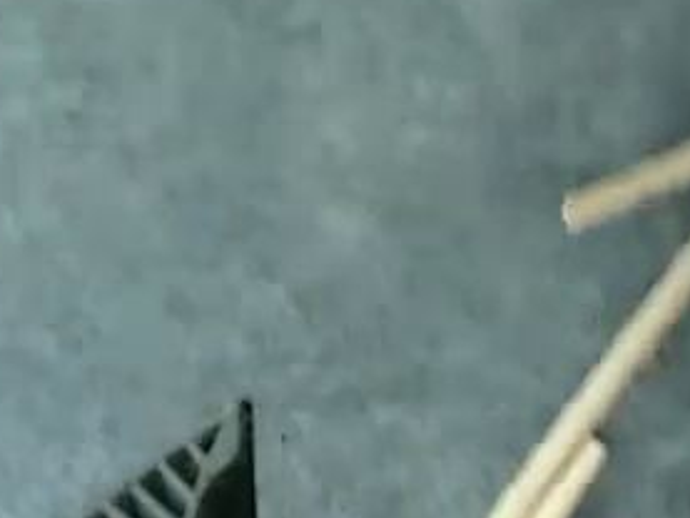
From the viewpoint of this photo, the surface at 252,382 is 238 mm away.
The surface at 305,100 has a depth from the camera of 242 mm.
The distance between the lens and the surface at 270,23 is 246 mm.
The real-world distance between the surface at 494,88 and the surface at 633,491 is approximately 85 mm.
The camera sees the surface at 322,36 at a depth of 242 mm.
